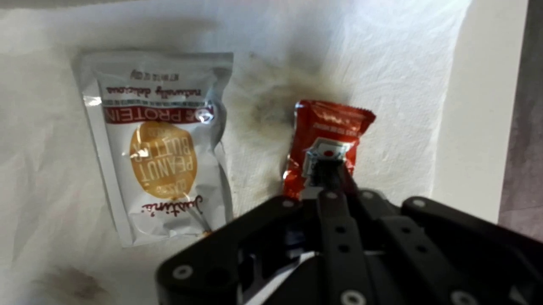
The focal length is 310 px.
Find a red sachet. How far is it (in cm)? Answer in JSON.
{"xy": [332, 124], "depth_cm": 14.8}
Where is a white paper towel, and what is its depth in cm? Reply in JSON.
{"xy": [355, 52], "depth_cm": 14.5}
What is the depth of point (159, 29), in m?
0.139
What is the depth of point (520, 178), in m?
1.154
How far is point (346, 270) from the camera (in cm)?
7.8
